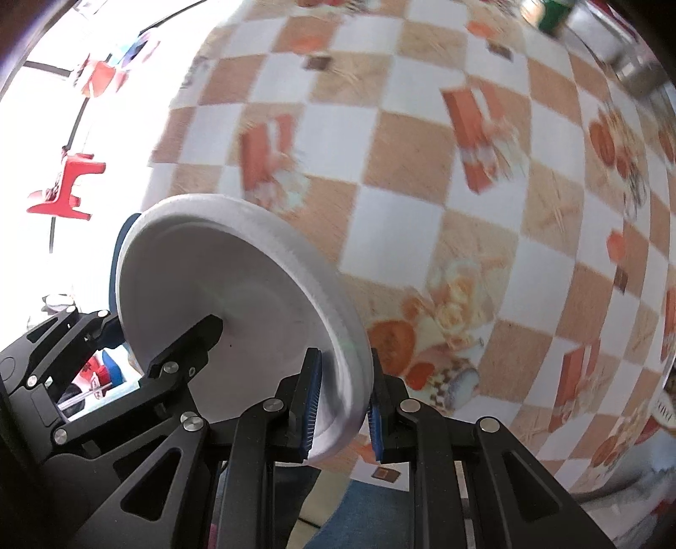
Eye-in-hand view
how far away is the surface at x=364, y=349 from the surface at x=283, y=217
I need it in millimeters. 153 millimetres
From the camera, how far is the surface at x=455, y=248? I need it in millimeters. 182 millimetres
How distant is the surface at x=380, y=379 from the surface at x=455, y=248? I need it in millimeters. 131 millimetres
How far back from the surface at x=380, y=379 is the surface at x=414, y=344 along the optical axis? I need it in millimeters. 105 millimetres
